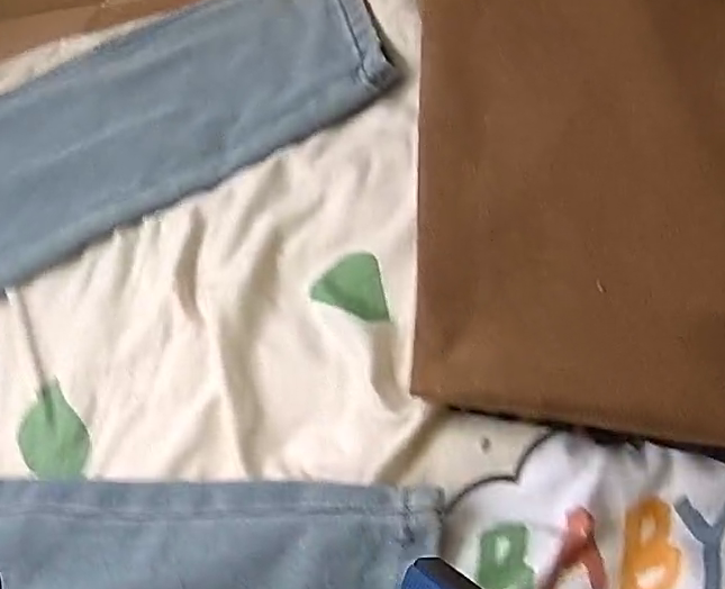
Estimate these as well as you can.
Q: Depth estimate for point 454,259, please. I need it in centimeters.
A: ~37.9 cm
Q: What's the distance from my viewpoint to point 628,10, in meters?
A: ~0.355 m
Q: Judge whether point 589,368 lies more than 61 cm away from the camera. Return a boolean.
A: false
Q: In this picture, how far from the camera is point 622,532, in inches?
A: ~13.7 in
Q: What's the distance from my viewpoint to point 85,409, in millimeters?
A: ~492 mm
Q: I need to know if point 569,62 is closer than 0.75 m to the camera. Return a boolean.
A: true
